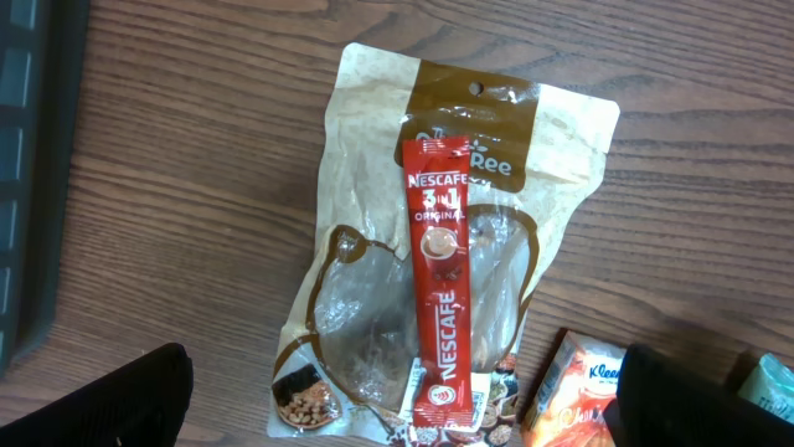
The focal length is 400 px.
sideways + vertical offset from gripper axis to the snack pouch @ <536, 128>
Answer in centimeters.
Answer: To center the snack pouch @ <536, 128> on the tool axis, the gripper moves 7.5 centimeters right and 2.3 centimeters up.
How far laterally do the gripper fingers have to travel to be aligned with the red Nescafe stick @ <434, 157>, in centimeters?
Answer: The sideways correction needed to align the end effector with the red Nescafe stick @ <434, 157> is 1.8 centimeters right.
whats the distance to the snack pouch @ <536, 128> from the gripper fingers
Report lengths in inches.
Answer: Straight-line range from the fingertips to the snack pouch @ <536, 128>: 6.6 inches.
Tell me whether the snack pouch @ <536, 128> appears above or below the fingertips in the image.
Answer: In the image, the snack pouch @ <536, 128> is above the fingertips.
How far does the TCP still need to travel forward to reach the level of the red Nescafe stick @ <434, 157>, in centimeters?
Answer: Along the gripper's pointing direction, the red Nescafe stick @ <434, 157> lies ahead of the fingertips by 12.4 centimeters.
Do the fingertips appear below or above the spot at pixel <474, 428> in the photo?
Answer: In the photo, the fingertips are above the spot at pixel <474, 428>.
